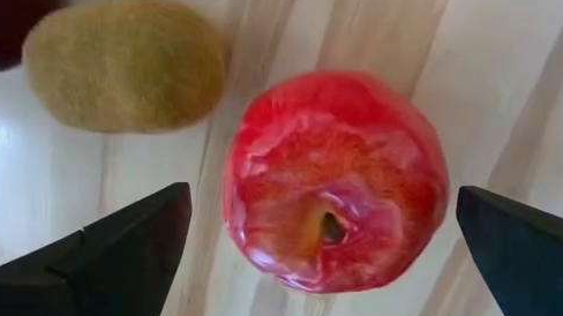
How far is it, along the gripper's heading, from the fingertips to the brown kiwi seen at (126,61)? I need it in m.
That'd be 0.030m.

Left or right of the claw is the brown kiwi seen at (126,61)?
Left, I think.

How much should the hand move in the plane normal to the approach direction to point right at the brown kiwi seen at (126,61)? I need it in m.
Move 0.066m to the left and 0.036m up.

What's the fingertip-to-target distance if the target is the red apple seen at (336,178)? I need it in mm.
8mm, roughly.

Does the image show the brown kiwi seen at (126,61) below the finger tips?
No.

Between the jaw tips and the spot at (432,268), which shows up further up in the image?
In the image, the jaw tips appear further up.

